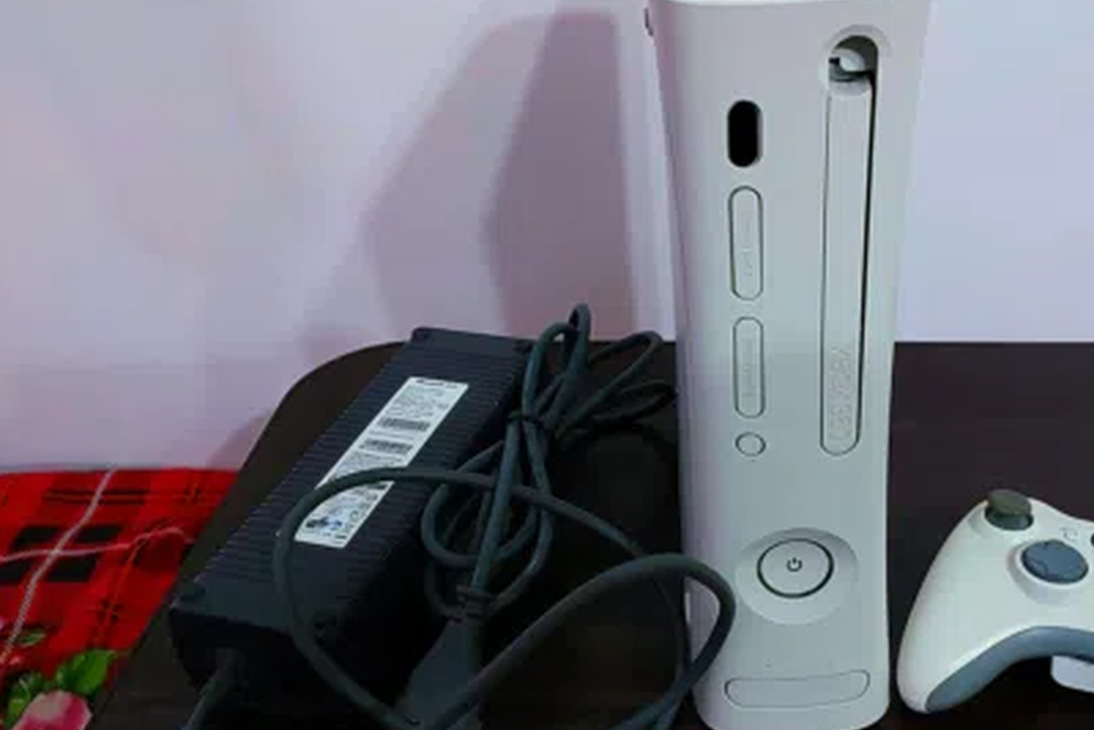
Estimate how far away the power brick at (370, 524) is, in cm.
57.2
